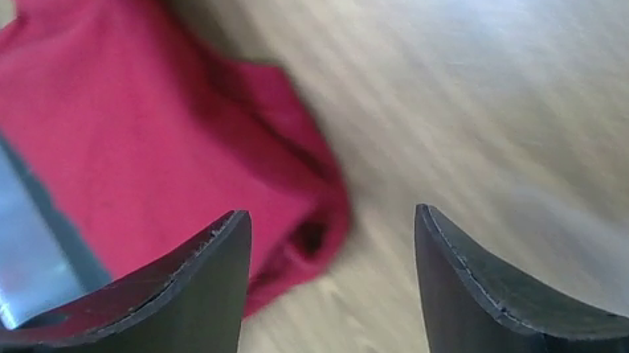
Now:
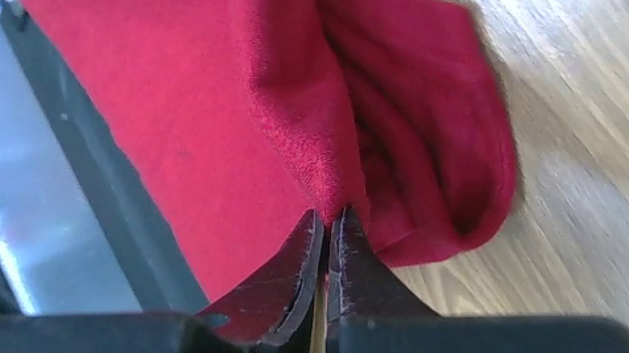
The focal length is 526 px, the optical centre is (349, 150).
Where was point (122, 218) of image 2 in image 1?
[89, 259]
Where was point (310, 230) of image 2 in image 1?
on the gripper
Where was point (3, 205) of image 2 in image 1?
out of view
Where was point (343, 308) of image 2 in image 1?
on the gripper
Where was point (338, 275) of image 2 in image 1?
on the gripper
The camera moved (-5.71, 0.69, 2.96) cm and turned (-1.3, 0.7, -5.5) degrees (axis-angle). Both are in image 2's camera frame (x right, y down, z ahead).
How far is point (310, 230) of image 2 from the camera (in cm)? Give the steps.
Same point in image 1: it moves with the camera, so can't triangulate
Estimated depth ≈ 12.1 cm
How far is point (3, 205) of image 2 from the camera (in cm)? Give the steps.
Same point in image 1: out of view, so can't triangulate
Estimated depth ≈ 70.6 cm
